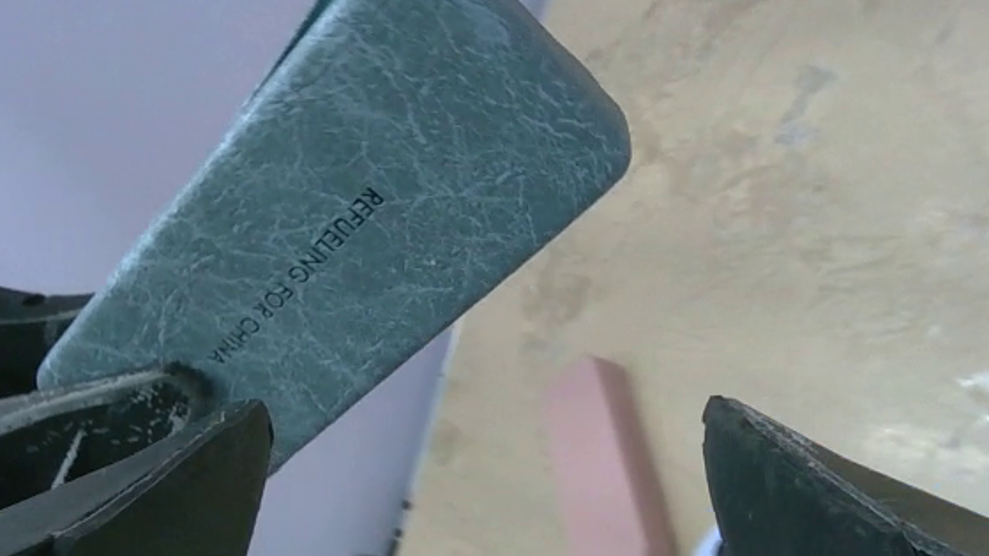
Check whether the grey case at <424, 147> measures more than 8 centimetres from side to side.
nope
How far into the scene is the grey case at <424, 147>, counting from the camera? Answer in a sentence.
Looking through the camera, the grey case at <424, 147> is about 157 millimetres away.
